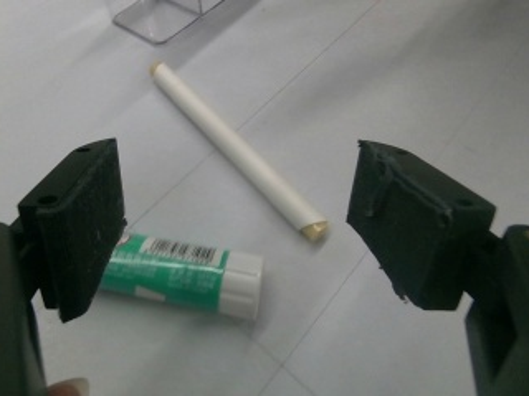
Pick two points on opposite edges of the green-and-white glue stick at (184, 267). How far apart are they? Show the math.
Physical size ≈ 2.4 cm
Endpoints: (177, 304), (189, 244)
Apparent size = √((189 - 177)² + (304 - 244)²) = 61 px
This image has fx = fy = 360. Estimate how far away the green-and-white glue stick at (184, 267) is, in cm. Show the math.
Depth = focal length · physical size / apparent size = 360 · 2.4 / 61 = 14.2 cm
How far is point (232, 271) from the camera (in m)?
0.14
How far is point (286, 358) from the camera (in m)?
0.14
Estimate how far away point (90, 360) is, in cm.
14.7
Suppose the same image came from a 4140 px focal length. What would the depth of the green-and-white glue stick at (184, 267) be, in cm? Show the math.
Depth = focal length · physical size / apparent size = 4140 · 2.4 / 61 = 162.9 cm
